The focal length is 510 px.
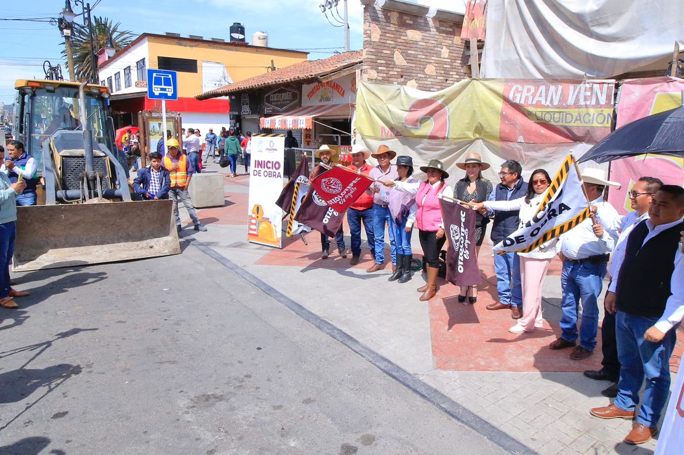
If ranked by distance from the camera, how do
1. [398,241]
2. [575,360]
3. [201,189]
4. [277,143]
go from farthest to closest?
1. [201,189]
2. [277,143]
3. [398,241]
4. [575,360]

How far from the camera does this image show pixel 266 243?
31.0 ft

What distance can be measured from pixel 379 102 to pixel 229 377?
7245 mm

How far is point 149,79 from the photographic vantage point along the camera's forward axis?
1149 centimetres

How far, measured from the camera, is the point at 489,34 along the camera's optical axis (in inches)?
412

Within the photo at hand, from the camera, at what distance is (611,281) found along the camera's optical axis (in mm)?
3804

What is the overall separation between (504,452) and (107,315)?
185 inches

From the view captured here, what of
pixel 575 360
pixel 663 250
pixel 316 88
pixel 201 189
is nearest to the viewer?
pixel 663 250

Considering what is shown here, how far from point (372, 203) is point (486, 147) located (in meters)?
2.43

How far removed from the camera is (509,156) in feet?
27.3

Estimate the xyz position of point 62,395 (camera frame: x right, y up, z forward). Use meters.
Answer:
(-2.30, -1.38, 4.34)

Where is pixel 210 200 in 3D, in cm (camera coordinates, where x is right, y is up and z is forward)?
(-342, 70, 1361)

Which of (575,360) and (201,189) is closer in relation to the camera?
(575,360)

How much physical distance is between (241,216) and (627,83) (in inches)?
341

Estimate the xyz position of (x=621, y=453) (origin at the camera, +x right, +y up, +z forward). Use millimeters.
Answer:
(1907, -1538, 3461)

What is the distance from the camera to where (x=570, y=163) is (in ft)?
14.5

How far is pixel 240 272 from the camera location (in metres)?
7.95

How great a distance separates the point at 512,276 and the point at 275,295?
10.0ft

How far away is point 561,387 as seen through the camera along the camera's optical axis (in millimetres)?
4364

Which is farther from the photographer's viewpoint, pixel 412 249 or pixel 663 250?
pixel 412 249

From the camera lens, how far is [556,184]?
4492mm

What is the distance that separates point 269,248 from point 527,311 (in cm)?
515
